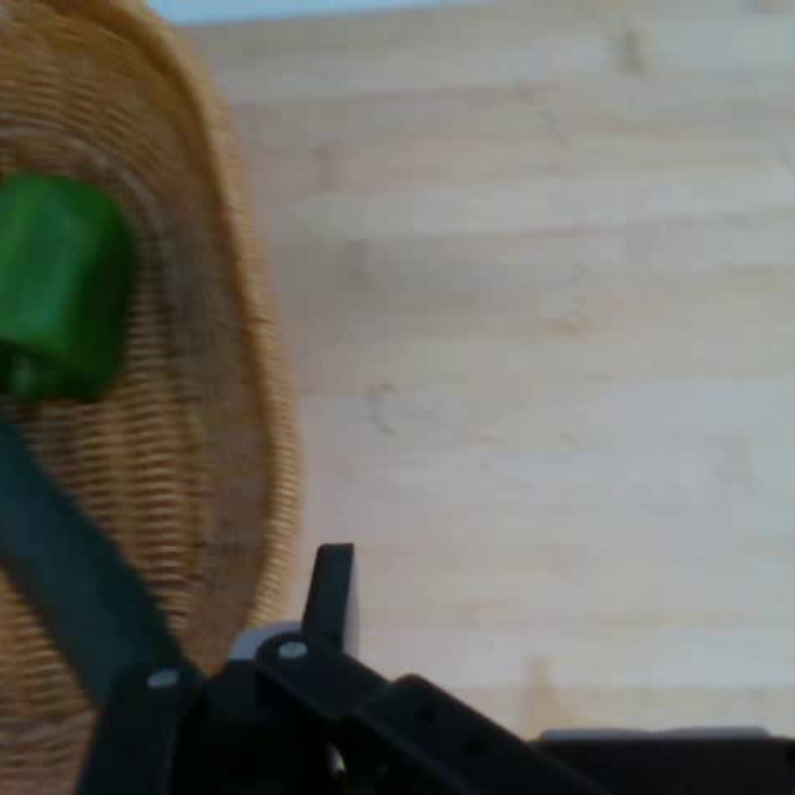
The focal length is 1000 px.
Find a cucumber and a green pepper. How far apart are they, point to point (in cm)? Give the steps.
Cucumber: pixel (86, 595), depth ≈ 34.0 cm
Green pepper: pixel (35, 274), depth ≈ 37.5 cm
Difference in the image plane ≈ 11.7 cm
Depth difference = 37.5 − 34.0 = 3.5 cm
Distance = √(difference in the image plane² + depth difference²) = √(11.7² + 3.5²) = 12.2 cm
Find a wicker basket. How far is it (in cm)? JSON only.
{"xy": [179, 462], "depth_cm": 41.5}
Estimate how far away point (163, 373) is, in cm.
42.8
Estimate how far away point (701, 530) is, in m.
0.386
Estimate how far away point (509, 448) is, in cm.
40.4
